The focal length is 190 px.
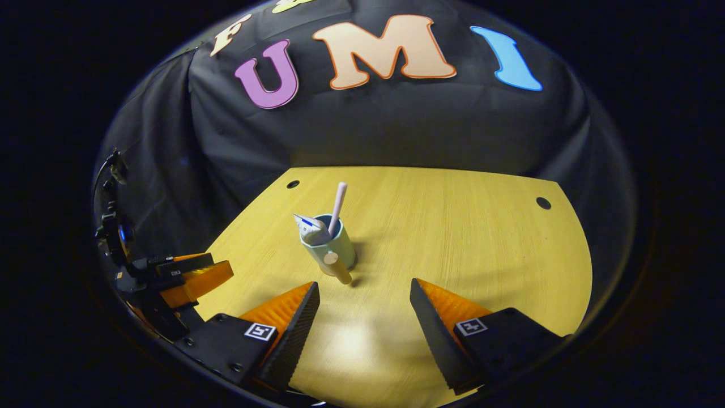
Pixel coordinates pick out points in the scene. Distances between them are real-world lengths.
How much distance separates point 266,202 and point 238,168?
25.3 centimetres

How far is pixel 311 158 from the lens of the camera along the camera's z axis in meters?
0.67

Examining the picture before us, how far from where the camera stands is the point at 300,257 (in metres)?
0.42

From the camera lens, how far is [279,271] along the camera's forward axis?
0.40 m

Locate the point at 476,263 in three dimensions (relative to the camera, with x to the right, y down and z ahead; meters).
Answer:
(0.251, 0.136, 0.328)

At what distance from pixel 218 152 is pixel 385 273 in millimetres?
791

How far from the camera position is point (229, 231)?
1.817 feet

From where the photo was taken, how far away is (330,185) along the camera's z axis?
24.08 inches

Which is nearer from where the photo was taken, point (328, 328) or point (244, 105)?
point (328, 328)

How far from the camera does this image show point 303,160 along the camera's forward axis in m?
0.68

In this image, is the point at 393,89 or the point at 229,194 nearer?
the point at 393,89

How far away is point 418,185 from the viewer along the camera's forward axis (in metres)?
0.53

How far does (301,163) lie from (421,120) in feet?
1.63

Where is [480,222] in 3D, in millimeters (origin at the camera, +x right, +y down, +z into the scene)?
(302, 39, 398)

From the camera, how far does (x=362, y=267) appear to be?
1.220 ft

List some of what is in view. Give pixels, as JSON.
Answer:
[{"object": "white toothpaste tube", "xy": [310, 226]}, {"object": "pink toothbrush", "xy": [338, 200]}, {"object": "pale blue-green cup", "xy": [331, 247]}]

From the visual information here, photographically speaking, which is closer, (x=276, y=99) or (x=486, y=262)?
(x=486, y=262)

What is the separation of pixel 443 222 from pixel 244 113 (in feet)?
2.54
